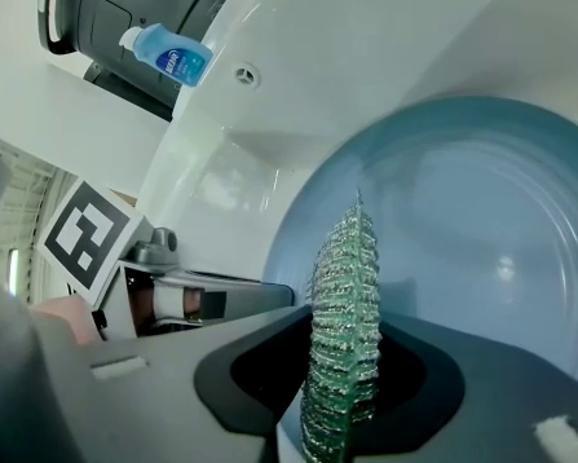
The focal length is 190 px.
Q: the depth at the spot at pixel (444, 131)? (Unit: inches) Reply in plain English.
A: In this image, the depth of the spot at pixel (444, 131) is roughly 3.8 in.
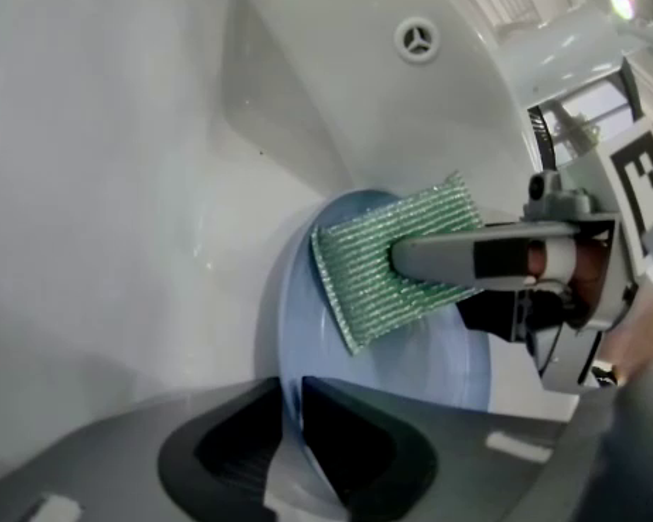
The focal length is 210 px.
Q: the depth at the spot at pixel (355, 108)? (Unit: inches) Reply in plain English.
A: In this image, the depth of the spot at pixel (355, 108) is roughly 4.9 in.
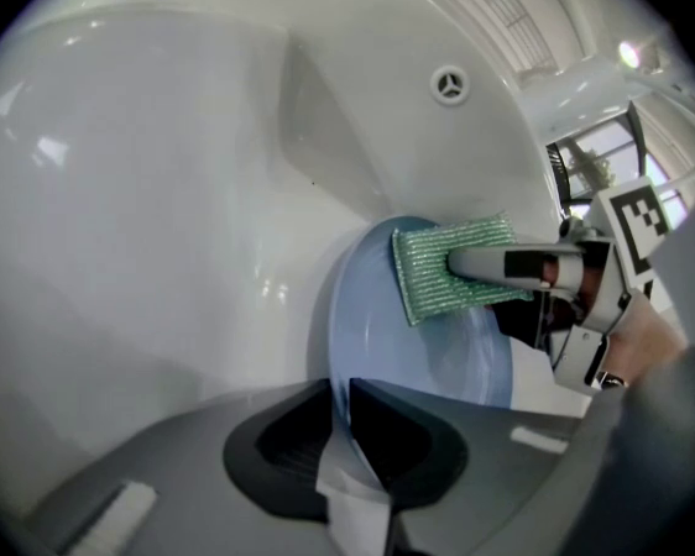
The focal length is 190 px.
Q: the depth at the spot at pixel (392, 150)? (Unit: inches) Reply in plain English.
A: In this image, the depth of the spot at pixel (392, 150) is roughly 4.9 in.
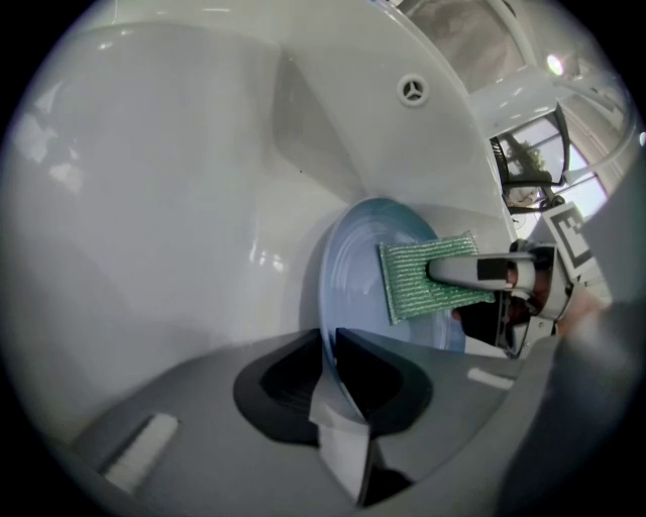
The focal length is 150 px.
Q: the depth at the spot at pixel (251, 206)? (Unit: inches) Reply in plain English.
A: In this image, the depth of the spot at pixel (251, 206) is roughly 3.7 in.
